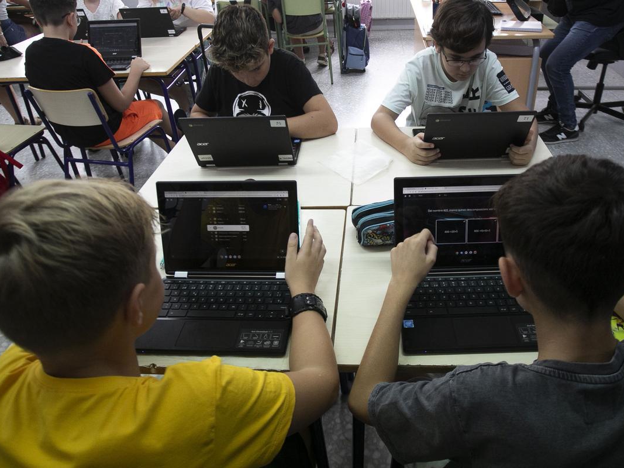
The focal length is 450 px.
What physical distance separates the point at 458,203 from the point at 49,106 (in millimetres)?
2266

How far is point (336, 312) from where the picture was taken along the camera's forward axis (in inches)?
41.2

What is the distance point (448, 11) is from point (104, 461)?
68.1 inches

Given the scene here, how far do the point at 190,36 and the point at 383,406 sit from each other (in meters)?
3.50

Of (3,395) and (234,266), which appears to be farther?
(234,266)

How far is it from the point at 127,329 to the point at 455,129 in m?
1.14

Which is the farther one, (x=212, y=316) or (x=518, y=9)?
(x=518, y=9)

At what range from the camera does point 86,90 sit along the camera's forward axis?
2.27m

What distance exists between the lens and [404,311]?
949 millimetres

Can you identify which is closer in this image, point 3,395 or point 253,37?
point 3,395

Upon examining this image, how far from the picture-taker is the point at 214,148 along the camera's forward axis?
1.57 m

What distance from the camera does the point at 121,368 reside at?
72 cm

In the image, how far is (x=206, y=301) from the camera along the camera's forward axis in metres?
1.06

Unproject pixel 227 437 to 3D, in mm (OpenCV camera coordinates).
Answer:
(-127, 307, 673)

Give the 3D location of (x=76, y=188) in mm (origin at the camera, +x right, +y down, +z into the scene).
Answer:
(-331, -64, 634)

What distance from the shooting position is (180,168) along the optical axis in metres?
1.70

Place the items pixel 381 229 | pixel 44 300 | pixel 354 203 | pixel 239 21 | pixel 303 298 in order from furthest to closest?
1. pixel 239 21
2. pixel 354 203
3. pixel 381 229
4. pixel 303 298
5. pixel 44 300

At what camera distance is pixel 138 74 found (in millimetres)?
2792

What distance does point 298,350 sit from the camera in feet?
2.92

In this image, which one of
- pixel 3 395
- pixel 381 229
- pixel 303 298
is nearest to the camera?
pixel 3 395

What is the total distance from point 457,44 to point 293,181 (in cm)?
99

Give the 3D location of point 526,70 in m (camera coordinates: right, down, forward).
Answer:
(1.48, -1.13, 3.05)

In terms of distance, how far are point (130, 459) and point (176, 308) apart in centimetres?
46
